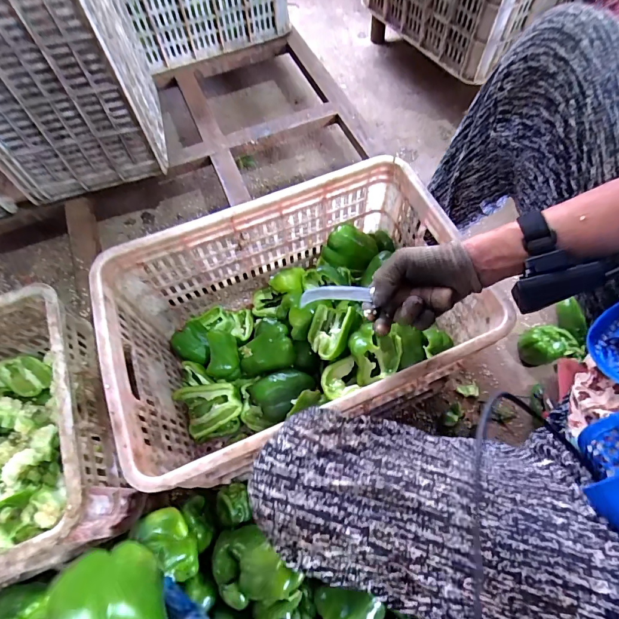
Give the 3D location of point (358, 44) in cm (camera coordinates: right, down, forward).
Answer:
(15.9, -85.5, 120.9)

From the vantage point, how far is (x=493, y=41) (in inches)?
35.11

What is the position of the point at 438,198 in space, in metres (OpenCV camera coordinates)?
(0.205, -0.176, 0.595)

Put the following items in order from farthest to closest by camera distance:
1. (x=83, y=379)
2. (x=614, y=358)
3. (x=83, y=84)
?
(x=83, y=84), (x=83, y=379), (x=614, y=358)

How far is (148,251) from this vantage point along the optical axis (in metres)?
0.57

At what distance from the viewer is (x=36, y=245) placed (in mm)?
903

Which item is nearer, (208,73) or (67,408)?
(67,408)

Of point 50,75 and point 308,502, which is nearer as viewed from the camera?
point 308,502

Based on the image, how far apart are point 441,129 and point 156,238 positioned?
0.88 metres

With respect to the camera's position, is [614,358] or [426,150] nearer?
[614,358]

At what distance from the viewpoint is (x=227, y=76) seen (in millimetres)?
1043

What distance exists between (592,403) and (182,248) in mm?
549

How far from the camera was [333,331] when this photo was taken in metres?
0.64

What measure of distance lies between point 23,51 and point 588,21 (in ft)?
2.43

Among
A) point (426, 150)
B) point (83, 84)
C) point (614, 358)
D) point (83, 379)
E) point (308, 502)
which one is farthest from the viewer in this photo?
point (426, 150)

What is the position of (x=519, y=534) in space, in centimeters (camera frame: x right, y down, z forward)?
(14.0, 15.0, 25.0)

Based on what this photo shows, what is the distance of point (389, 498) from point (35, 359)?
26.10 inches

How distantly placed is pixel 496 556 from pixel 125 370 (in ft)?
1.51

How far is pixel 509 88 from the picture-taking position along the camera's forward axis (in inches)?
15.90

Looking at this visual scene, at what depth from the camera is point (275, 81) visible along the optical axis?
110.1 cm

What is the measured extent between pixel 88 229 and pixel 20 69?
28.2 centimetres

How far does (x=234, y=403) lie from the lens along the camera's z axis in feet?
2.18

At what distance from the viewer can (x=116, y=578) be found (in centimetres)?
30.1
